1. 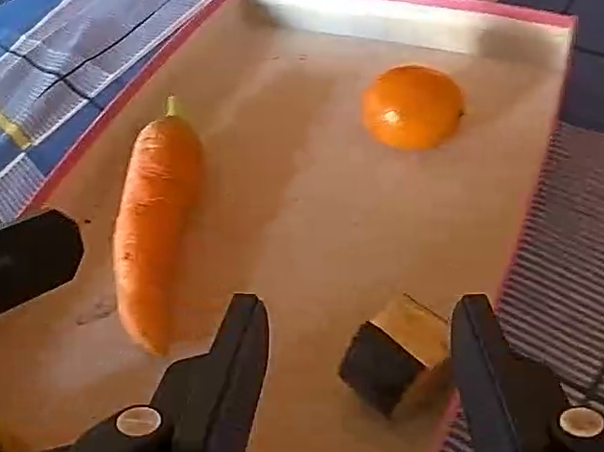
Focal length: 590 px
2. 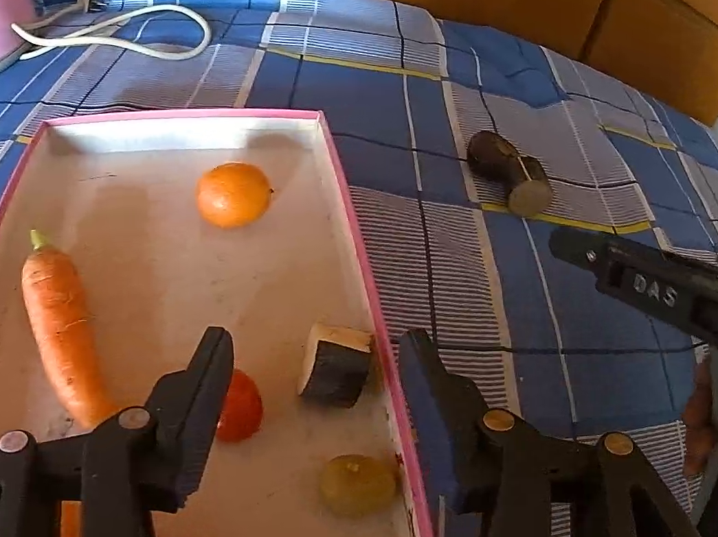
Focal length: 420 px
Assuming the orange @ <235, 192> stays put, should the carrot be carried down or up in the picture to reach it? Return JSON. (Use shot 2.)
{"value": "up"}
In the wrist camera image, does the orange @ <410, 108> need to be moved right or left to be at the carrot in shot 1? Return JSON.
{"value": "left"}
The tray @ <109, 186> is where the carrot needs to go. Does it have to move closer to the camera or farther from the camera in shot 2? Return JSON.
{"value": "farther"}
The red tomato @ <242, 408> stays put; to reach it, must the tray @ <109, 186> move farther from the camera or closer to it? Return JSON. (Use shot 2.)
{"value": "closer"}
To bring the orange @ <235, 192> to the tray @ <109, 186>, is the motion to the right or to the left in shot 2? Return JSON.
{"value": "left"}
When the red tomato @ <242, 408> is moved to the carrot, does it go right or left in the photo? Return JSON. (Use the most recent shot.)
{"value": "left"}
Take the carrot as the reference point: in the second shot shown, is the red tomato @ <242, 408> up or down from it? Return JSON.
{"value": "down"}
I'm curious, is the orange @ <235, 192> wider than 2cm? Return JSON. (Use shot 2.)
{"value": true}
